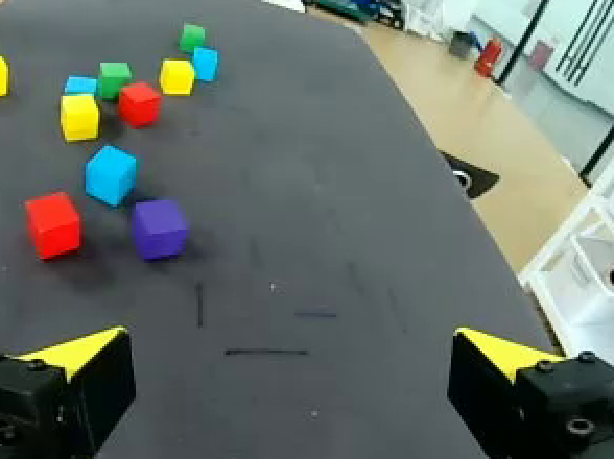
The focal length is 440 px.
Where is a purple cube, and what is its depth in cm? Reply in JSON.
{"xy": [157, 218], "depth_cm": 29.0}
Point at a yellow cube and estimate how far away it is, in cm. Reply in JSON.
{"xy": [78, 107], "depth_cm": 34.9}
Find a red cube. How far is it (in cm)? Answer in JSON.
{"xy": [55, 222], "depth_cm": 25.1}
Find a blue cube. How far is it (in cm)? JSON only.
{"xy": [111, 174], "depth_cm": 30.8}
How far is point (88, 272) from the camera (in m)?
0.268
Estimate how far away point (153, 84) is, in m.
0.478
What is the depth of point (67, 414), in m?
0.067
